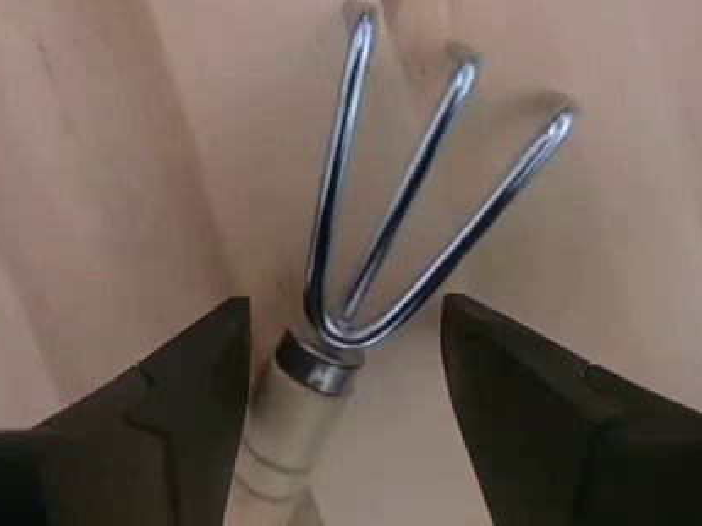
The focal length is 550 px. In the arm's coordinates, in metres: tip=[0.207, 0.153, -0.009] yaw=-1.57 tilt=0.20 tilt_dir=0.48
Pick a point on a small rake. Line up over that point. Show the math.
Small rake: pixel (406, 197)
Spot straight below the gripper: (351, 316)
Error right in the image ≈ 0.010 m
Error up in the image ≈ 0.024 m
Image right, in the arm's axes = (cos(yaw), sin(yaw)) = (cos(-1.57), sin(-1.57)) = (0.001, -1.000)
Image up, in the arm's axes = (-sin(yaw), cos(yaw)) = (1.000, 0.001)
Move = error right · image right + error up · image up = 0.010 · (0.001, -1.000) + 0.024 · (1.000, 0.001) = (0.024, -0.010) m
Target = tip + move = (0.207, 0.153) + (0.024, -0.010) = (0.231, 0.143) m
Length of the move = √(0.024² + (-0.010)²) = 0.026 m
Lined up before the move (within 0.02 m)? 0.026 ≥ 0.02, so no
